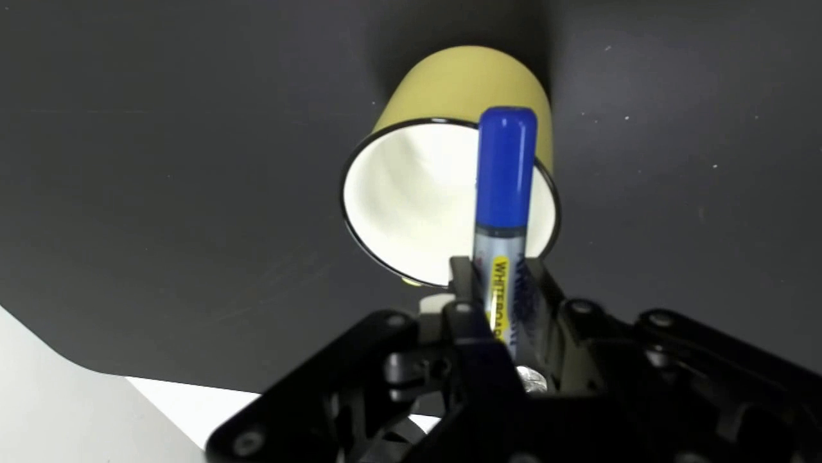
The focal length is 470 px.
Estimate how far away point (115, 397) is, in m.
0.707
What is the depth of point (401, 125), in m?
0.182
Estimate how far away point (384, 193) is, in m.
0.235
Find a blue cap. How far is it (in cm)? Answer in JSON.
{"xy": [506, 123], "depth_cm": 13.7}
